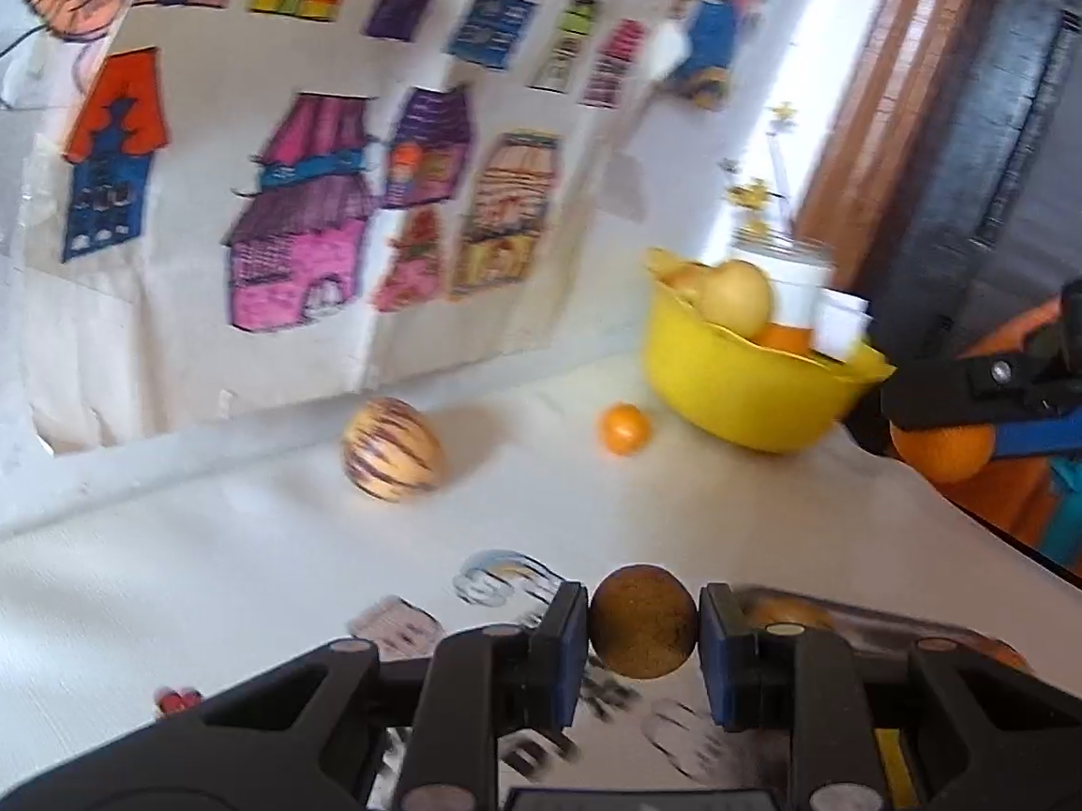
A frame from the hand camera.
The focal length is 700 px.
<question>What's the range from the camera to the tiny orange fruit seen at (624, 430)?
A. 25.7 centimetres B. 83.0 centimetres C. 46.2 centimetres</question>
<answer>C</answer>
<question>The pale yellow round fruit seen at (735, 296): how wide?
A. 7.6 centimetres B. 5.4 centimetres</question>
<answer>B</answer>
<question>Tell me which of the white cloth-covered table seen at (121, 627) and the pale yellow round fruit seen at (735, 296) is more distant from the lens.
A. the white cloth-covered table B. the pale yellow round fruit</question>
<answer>B</answer>
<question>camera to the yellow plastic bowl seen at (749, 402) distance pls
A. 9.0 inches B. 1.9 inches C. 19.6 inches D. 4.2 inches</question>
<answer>C</answer>
